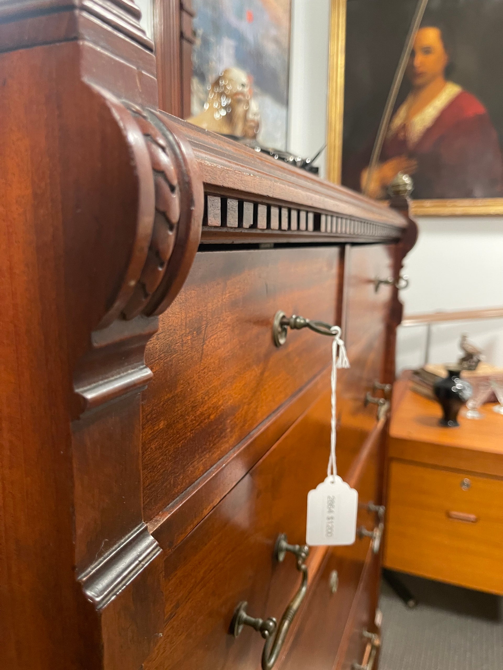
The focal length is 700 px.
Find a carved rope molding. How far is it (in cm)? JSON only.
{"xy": [147, 255], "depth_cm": 34.5}
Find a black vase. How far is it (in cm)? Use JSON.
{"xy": [452, 396], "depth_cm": 161.9}
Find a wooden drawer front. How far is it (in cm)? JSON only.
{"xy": [229, 359], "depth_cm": 51.5}
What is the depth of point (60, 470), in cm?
36.6
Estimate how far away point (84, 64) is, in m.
0.339
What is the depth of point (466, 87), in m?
1.862
